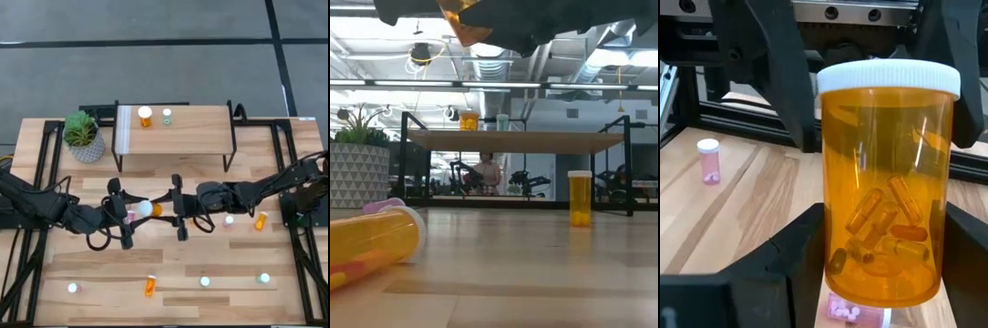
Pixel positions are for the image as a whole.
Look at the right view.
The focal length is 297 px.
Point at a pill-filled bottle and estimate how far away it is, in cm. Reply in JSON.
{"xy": [887, 186], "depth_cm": 8.3}
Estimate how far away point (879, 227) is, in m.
0.08
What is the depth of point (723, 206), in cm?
39.6
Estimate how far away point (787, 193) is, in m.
0.44
